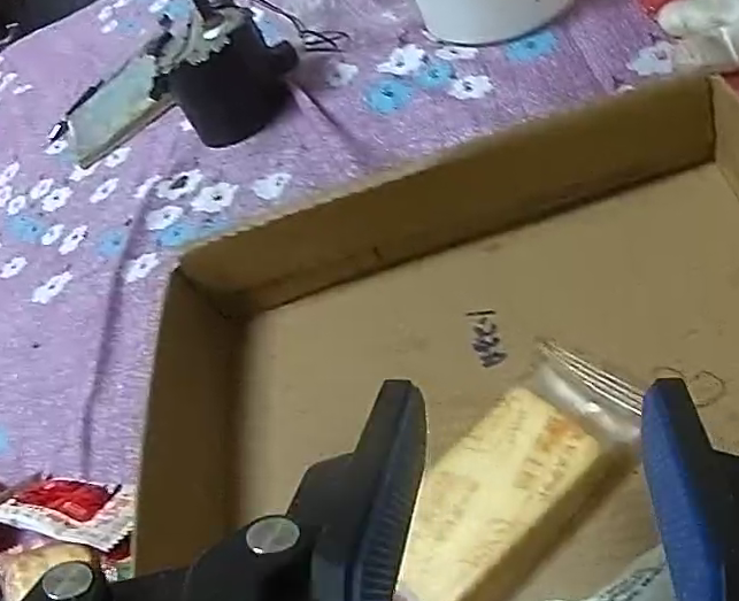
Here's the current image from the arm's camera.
[request] What is the depth value of the surface at <618, 67>? A rough figure will do. Write numbers in words.
[reply] twenty-nine centimetres
[request] For my depth test, please say which of the surface at <98, 314> and the surface at <674, 426> is the farther object.
[reply] the surface at <98, 314>
[request] Quick one: depth of the yellow biscuit pack at pixel <506, 502>? A rough figure will do. Write numbers in words.
[reply] eighteen centimetres
